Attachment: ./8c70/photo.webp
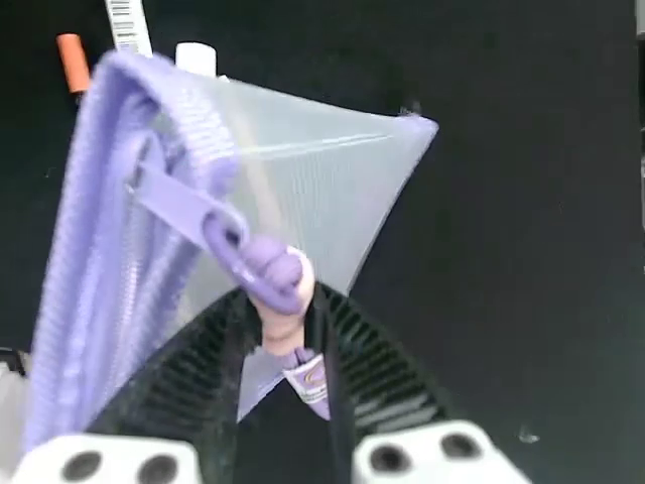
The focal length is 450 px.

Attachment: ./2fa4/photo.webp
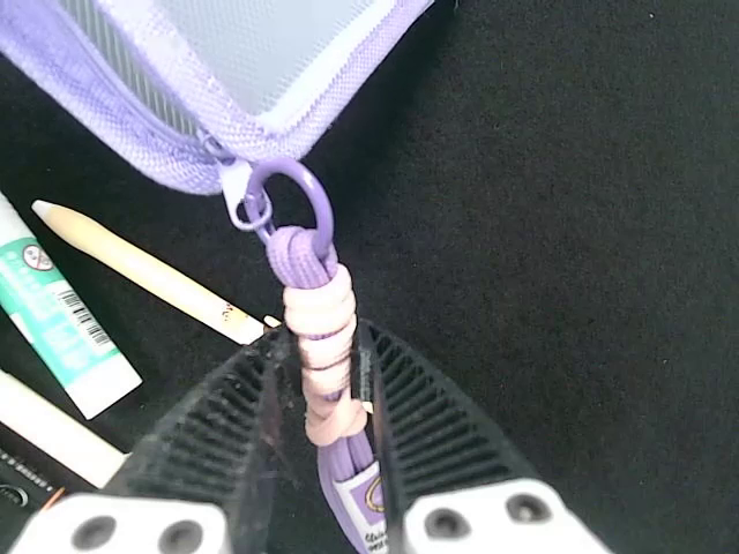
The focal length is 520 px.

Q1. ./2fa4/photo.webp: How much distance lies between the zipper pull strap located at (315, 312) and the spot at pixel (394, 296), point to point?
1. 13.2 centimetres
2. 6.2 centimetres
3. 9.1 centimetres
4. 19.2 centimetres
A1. 3.

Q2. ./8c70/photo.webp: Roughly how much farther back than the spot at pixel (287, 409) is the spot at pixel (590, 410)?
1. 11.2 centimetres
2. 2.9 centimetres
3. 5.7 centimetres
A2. 1.

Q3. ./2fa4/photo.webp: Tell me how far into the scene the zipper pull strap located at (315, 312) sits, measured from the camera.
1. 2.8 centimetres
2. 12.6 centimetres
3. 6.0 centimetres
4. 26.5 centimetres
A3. 2.

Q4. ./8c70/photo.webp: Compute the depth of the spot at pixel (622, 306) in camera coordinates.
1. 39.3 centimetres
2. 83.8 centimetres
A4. 1.

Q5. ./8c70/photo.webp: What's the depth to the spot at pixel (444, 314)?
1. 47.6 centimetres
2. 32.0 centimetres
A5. 2.

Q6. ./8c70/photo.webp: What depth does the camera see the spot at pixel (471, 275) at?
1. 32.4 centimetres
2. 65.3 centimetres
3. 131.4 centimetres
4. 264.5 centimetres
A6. 1.

